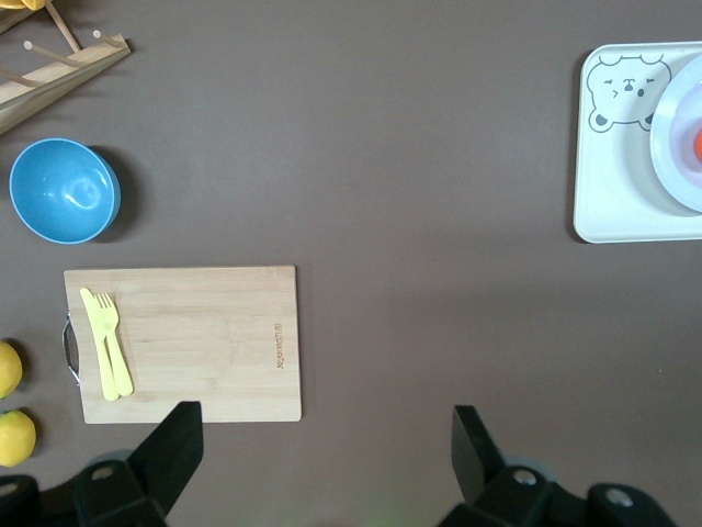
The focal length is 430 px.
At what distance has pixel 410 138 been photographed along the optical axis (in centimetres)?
58.8

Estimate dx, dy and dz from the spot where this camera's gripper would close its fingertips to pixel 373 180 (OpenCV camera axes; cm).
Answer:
(3.7, -18.5, 43.3)

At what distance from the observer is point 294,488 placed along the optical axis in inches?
26.55

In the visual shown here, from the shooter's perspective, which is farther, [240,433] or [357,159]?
[240,433]

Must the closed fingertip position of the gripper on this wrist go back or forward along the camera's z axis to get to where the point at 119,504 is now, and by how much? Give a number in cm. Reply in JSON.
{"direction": "back", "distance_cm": 7.6}

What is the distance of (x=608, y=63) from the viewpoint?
0.573m

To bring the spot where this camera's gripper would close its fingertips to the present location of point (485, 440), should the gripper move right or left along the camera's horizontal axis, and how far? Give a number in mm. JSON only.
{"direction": "right", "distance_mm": 48}

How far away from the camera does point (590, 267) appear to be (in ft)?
2.046

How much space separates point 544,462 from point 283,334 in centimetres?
46.3

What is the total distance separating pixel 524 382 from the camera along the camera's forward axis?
65.1cm

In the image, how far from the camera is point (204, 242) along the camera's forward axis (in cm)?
60.6

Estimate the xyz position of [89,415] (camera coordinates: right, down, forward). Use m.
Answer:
(-0.401, 0.223, 0.637)

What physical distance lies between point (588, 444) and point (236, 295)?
594 millimetres

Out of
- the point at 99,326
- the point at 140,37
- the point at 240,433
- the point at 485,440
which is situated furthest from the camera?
the point at 240,433

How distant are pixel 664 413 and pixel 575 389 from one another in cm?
15.0

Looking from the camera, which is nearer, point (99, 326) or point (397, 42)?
point (397, 42)

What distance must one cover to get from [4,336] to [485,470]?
756mm

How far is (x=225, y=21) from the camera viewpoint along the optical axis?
21.99 inches

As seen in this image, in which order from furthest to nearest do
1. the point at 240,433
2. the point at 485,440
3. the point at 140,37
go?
the point at 240,433 > the point at 140,37 > the point at 485,440

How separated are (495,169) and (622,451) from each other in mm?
494

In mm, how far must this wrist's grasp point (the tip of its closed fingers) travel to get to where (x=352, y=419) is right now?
521

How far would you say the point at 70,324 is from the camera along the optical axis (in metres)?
0.620

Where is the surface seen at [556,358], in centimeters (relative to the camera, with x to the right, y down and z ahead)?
(30.9, 13.8, 64.6)

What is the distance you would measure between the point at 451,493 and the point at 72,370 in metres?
0.617

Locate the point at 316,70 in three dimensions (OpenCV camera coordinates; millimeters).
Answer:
(-51, -266, 571)

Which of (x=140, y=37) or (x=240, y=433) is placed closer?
(x=140, y=37)

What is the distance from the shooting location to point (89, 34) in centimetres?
55.9
